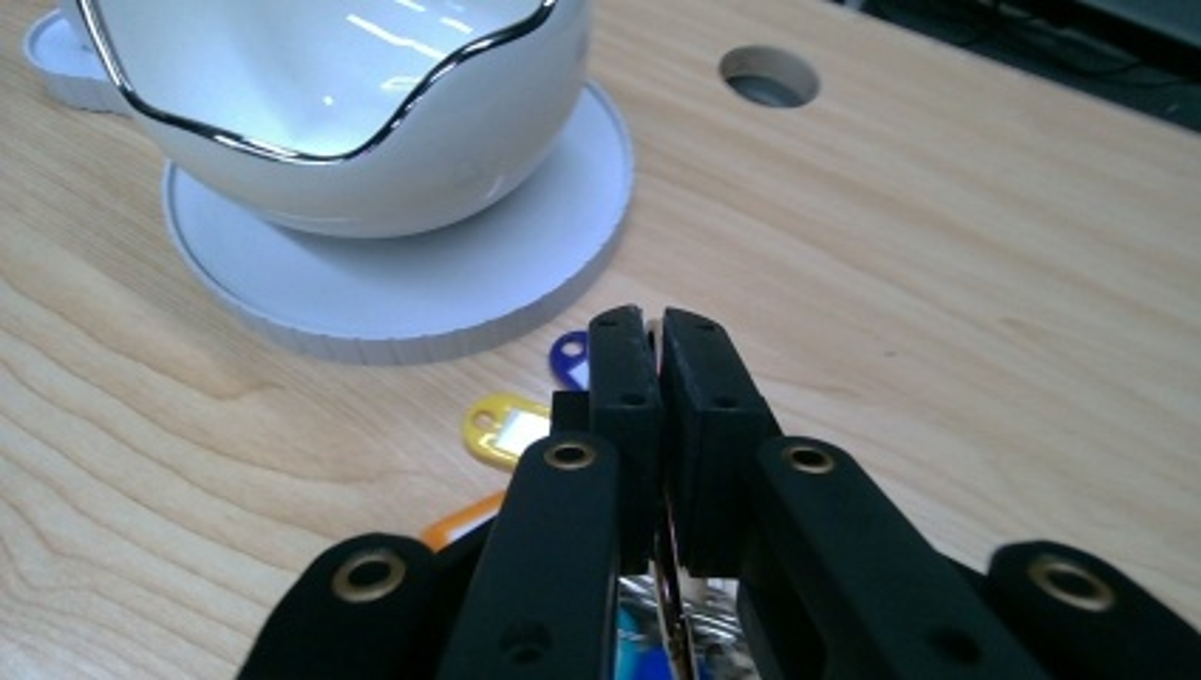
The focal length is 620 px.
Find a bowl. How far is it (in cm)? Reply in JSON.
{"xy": [363, 114], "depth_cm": 22.2}
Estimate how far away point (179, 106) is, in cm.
17.7
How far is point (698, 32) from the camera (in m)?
0.314
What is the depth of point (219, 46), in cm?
20.3
